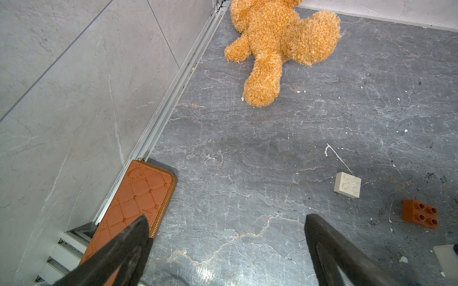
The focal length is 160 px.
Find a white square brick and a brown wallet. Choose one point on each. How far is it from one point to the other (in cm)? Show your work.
White square brick: at (347, 186), depth ≈ 27.4 cm
Brown wallet: at (148, 183), depth ≈ 29.8 cm
Gap across the image ≈ 35.3 cm
Depth gap = 29.8 − 27.4 = 2.4 cm
Distance = √(gap across the image² + depth gap²) = √(35.3² + 2.4²) = 35.4 cm
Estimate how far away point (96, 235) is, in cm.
27.5
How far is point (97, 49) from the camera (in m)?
0.266
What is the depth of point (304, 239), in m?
0.270
